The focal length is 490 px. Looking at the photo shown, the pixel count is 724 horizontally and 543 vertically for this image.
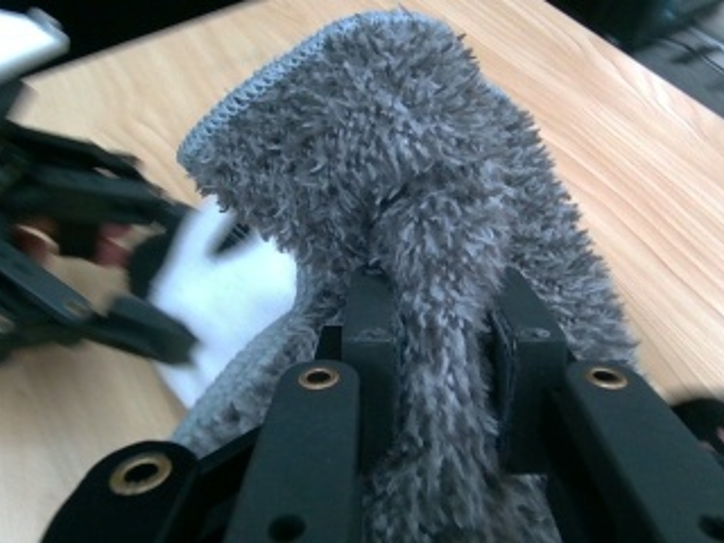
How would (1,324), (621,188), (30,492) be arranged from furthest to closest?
(621,188), (30,492), (1,324)

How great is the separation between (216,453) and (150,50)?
431mm

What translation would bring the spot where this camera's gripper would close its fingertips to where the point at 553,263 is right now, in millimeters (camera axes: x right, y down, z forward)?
(29, -8, 0)

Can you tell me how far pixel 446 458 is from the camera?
3.02 inches

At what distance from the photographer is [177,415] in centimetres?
25.0

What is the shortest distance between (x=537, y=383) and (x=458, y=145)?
5.2 cm

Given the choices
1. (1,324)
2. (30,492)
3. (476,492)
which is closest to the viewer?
(476,492)

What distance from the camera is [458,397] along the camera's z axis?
0.080m

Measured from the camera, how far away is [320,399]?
0.065 m

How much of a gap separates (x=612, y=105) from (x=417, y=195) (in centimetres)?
32.6

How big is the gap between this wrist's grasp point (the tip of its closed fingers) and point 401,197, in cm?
2.6

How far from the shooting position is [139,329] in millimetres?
190

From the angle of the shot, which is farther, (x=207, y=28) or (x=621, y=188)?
(x=207, y=28)

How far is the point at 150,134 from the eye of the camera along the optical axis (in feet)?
1.182

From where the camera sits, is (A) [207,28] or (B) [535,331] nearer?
(B) [535,331]

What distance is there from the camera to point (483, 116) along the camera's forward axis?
0.110 metres

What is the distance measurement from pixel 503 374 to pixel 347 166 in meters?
0.053

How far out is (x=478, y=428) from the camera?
0.079 m

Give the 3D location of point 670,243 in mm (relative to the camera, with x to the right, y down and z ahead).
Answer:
(188, -17, 286)

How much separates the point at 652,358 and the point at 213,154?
24.1 cm

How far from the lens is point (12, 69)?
0.537 feet

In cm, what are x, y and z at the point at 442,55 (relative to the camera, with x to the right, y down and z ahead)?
(1.8, -4.9, 11.0)

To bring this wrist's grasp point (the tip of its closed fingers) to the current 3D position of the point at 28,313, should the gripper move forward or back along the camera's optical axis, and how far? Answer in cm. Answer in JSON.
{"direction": "forward", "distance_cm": 6.0}

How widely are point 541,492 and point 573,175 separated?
0.921 feet

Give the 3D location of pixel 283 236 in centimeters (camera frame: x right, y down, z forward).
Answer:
(-1.8, -0.8, 11.4)

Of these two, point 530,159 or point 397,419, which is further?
point 530,159

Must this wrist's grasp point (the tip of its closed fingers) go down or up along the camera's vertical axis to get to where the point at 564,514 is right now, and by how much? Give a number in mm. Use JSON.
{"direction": "down", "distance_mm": 29}
